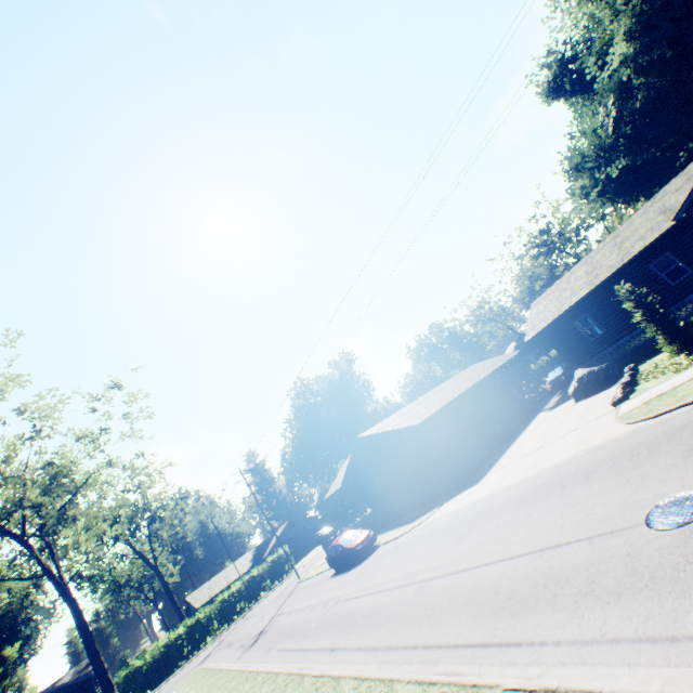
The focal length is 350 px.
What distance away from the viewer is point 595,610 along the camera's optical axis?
555cm

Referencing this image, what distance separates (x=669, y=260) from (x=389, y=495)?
28414 mm

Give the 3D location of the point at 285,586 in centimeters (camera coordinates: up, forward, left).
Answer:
(-2466, 3562, 629)

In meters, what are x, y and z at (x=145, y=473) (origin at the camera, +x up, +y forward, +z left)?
(-8.61, 23.44, 13.59)

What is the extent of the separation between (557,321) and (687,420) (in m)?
16.1

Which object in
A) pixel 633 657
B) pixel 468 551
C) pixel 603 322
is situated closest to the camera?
pixel 633 657

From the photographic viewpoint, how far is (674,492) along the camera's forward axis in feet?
22.4

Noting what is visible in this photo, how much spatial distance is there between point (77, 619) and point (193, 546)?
222 feet

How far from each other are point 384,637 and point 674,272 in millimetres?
32064

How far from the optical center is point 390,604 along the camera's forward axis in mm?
11656

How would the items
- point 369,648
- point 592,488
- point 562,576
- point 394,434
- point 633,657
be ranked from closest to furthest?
point 633,657, point 562,576, point 592,488, point 369,648, point 394,434

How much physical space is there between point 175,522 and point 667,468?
68.1 metres

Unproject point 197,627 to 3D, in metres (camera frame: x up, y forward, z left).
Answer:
(-30.69, 37.84, 16.26)

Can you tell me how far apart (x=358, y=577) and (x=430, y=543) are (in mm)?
5588

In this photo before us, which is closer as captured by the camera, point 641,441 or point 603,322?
point 641,441

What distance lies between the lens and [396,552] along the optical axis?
56.2 feet

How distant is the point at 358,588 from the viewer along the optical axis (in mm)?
16031

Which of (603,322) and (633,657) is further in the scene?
(603,322)

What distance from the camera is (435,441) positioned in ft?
84.5

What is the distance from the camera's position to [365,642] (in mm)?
10344

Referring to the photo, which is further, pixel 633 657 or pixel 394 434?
pixel 394 434

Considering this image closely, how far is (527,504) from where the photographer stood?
11.3 metres

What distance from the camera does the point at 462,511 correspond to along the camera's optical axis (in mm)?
15656
